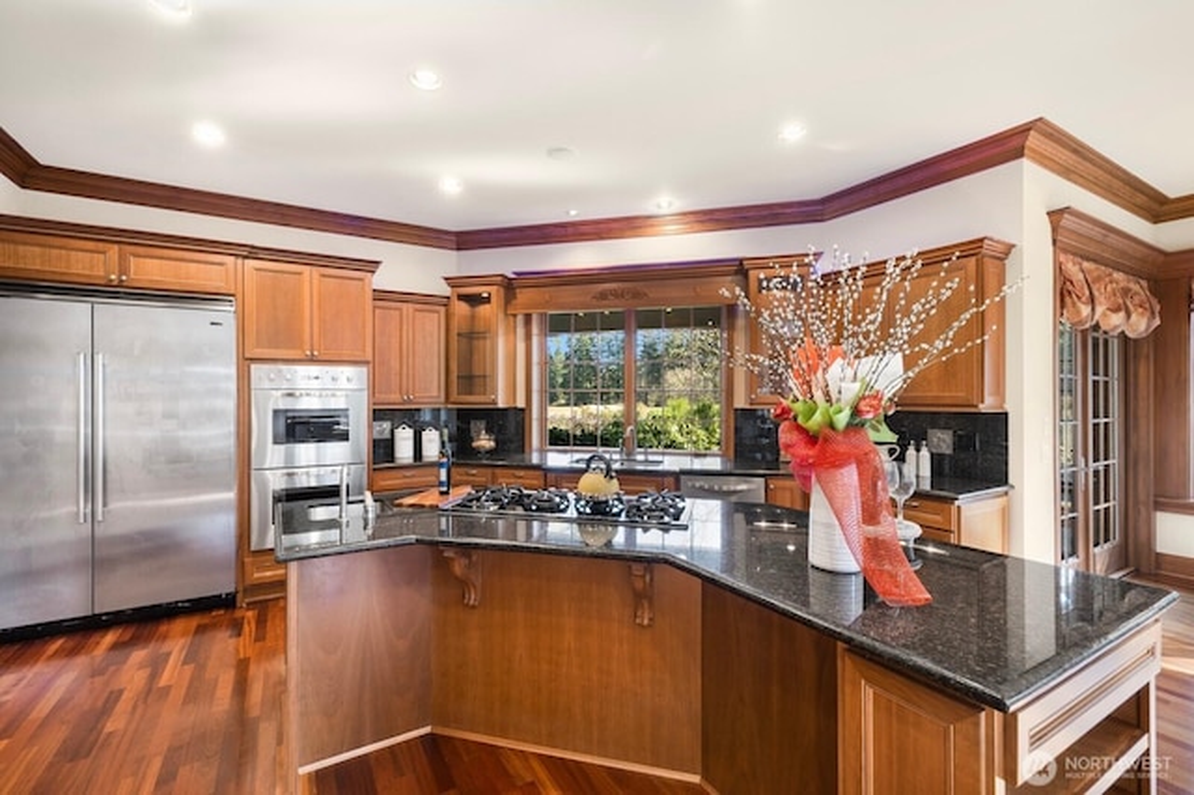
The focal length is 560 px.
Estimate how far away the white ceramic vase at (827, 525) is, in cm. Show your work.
Edges: (813, 478), (858, 573)
Actual size ≈ 30.2 cm
Size in the image = √((858 - 813)² + (573 - 478)²) = 105 px
Distance = focal length × actual size / size in the image = 560 × 30.2 / 105 = 161.1 cm
